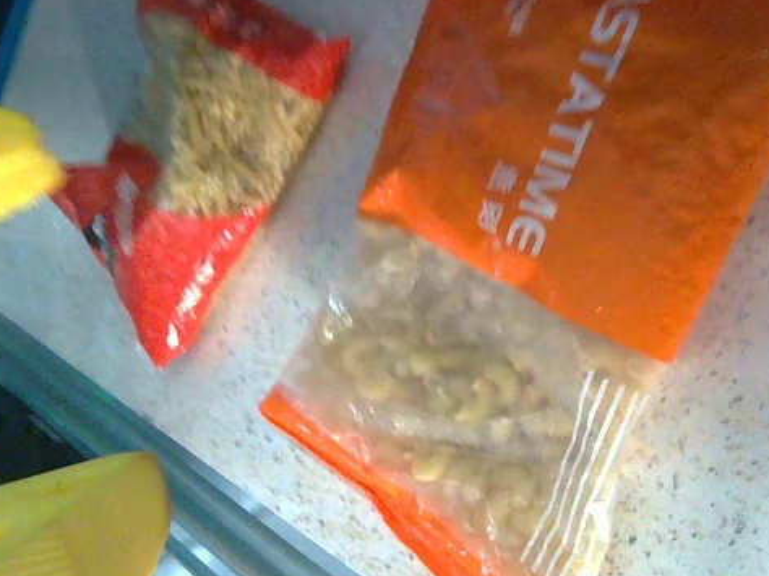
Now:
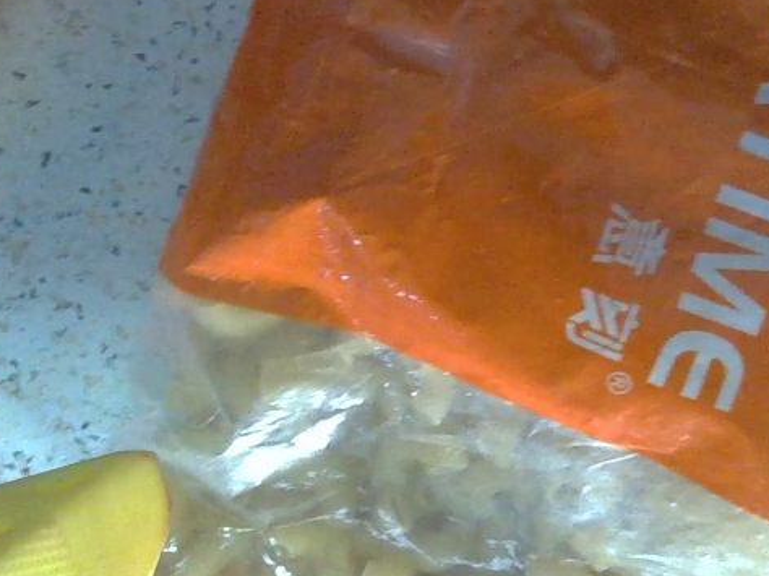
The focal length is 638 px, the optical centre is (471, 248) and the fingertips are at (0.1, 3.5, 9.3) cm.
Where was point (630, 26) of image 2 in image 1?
[508, 86]
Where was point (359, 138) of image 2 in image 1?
[413, 143]
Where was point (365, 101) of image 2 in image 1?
[416, 129]
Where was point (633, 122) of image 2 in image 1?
[506, 126]
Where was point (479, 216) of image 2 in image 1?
[449, 172]
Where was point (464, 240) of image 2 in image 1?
[444, 183]
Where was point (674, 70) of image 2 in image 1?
[523, 101]
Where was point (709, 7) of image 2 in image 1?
[540, 73]
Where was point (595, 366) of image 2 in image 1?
[487, 237]
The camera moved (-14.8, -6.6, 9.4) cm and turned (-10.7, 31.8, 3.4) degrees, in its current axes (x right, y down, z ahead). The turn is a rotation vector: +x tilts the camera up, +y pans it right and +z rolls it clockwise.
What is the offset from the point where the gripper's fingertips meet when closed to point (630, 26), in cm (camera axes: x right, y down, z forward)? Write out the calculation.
In image 1: (508, 86)
Lens distortion: small
With the camera's turn undone = (508, 86) rotated by (10.7, -31.8, -3.4) degrees = (94, -77)
Parallax in x = 94 − 630 = -536 px
Pixels from centre = 94 − 471 = -377 px
Depth = (focal length × move right − pixels from centre × move ahead) ÷ parallax = (638 × (-14.8) − (-377) × 9.4) ÷ (-536) = (-9442.4 − (-3543.8)) ÷ (-536) = -5898.6 ÷ (-536) = 11.0 cm
Right of the camera = (x − centre x) × depth ÷ focal length = (630 − 471) × 11.0 ÷ 638 = 2.7 cm
Down from the camera = (y − centre y) × depth ÷ focal length = (26 − 248) × 11.0 ÷ 638 = -3.8 cm
From the fingertips = (right, down, depth) − fingertips = (2.7, -3.8, 11.0) − (0.1, 3.5, 9.3) = (2.6, -7.3, 1.7) cm
Is that point where the fingertips would close? no
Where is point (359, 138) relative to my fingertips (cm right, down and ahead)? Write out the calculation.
In image 1: (413, 143)
Lens distortion: small
With the camera's turn undone = (413, 143) rotated by (10.7, -31.8, -3.4) degrees = (-42, -16)
Parallax in x = -42 − 359 = -401 px
Pixels from centre = -42 − 471 = -513 px
Depth = (focal length × move right − pixels from centre × move ahead) ÷ parallax = (638 × (-14.8) − (-513) × 9.4) ÷ (-401) = (-9442.4 − (-4822.2)) ÷ (-401) = -4620.2 ÷ (-401) = 11.5 cm
Right of the camera = (x − centre x) × depth ÷ focal length = (359 − 471) × 11.5 ÷ 638 = -2.0 cm
Down from the camera = (y − centre y) × depth ÷ focal length = (138 − 248) × 11.5 ÷ 638 = -2.0 cm
From the fingertips = (right, down, depth) − fingertips = (-2.0, -2.0, 11.5) − (0.1, 3.5, 9.3) = (-2.1, -5.5, 2.2) cm
Is that point where the fingertips would close? no
